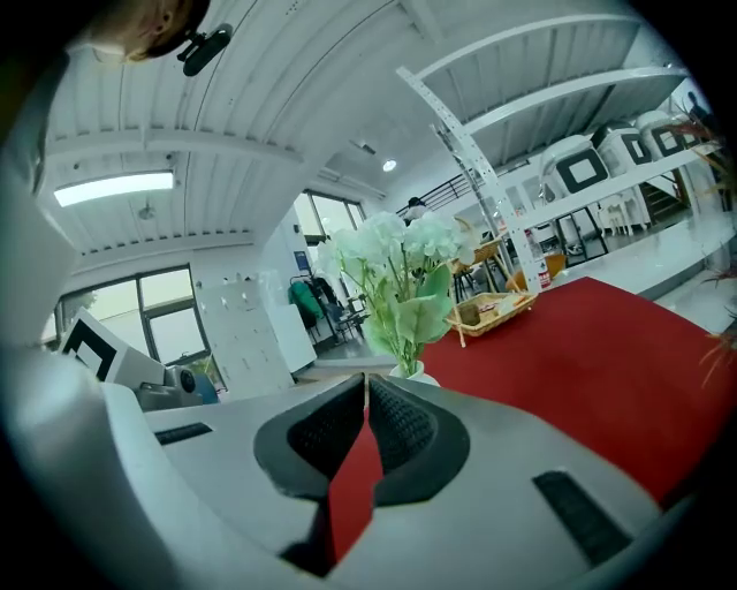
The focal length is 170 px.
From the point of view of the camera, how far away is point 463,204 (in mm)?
4953

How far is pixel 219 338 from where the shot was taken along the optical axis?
1802 mm

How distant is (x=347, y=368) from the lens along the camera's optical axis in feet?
7.014

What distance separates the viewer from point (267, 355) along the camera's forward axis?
221.2cm

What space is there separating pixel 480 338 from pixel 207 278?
335.8 centimetres

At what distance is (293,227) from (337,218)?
6.500 feet

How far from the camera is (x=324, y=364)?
2.520 meters

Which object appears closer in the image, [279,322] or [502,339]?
[502,339]

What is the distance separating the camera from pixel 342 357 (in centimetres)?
237.9

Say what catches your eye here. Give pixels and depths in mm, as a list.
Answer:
- vase [411,372]: 164 mm
- flowers [397,271]: 149 mm

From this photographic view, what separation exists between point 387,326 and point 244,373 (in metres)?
2.625

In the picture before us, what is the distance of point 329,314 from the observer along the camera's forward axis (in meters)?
3.199

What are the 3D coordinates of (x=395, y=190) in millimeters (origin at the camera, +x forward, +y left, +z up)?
(6278, -1003, 3940)

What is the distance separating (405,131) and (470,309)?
19.139 feet

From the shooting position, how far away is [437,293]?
0.146m

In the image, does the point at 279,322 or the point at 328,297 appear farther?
the point at 328,297

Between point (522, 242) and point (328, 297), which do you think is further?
point (328, 297)

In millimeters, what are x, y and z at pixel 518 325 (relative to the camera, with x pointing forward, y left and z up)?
(349, -364, -84)
